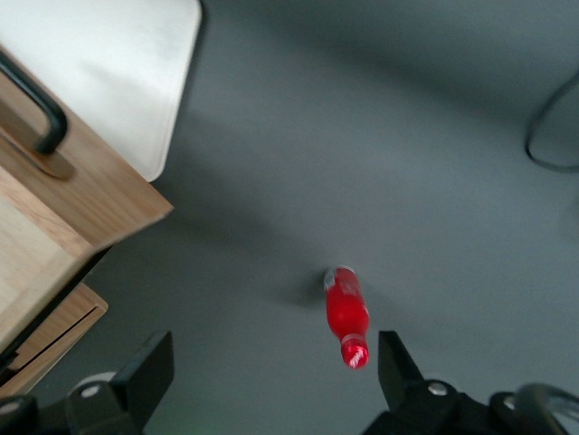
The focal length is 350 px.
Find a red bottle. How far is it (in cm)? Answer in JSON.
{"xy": [348, 319], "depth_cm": 40.7}
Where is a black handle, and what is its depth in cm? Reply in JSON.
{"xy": [42, 100], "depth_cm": 23.4}
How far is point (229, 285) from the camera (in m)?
0.55
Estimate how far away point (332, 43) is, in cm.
46.2
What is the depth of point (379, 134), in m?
0.49
